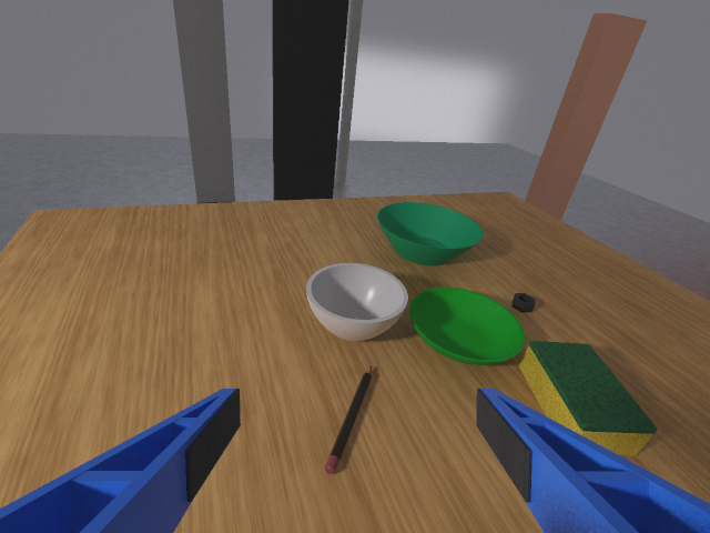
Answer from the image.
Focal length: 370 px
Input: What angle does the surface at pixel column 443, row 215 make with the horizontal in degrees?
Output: 56 degrees
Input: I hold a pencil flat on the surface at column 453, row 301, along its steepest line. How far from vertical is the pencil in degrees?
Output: 43 degrees
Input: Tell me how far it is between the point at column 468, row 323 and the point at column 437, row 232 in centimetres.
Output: 23 cm
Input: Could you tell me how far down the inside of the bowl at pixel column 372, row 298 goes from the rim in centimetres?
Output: 5 cm
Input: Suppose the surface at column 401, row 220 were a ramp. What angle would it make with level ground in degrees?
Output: 53 degrees
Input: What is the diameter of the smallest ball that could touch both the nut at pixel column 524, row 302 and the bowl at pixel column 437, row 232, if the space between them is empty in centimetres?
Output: 9 cm
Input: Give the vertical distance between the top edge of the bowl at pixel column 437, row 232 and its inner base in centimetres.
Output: 5 cm
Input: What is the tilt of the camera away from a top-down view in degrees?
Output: 59 degrees
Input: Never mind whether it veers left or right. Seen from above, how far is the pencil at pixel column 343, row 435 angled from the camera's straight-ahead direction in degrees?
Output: 15 degrees
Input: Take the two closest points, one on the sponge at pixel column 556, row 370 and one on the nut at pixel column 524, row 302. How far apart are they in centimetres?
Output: 10 cm
